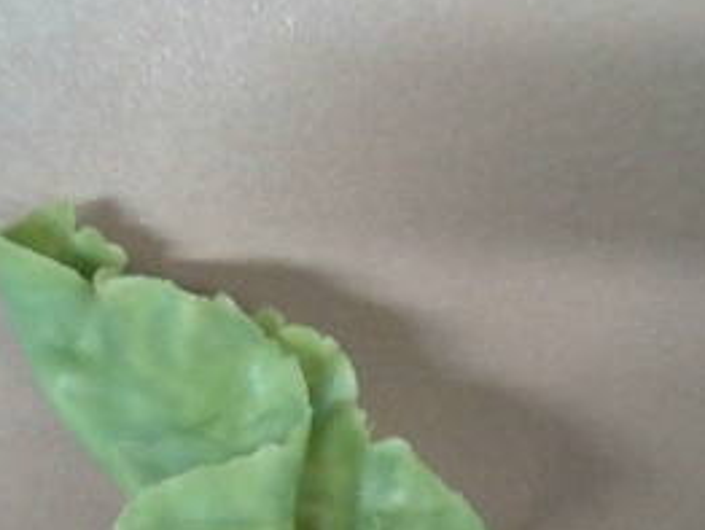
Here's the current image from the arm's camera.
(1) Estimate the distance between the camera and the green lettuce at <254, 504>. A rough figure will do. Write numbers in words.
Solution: one hundred forty millimetres
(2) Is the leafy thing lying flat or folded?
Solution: Folded and overlapping
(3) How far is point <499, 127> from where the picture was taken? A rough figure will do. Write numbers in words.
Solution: one hundred sixty-nine millimetres
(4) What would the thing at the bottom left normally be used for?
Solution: It looks like lettuce, which is normally eaten in salads or sandwiches.
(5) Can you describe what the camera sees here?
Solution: A green, leafy object that looks like lettuce fills the lower left of the view, with ruffled edges and overlapping folds. It rests against a plain, brownish-grey surface and casts a soft shadow to its right. The rest of the view is empty, and the picture is a little blurry.
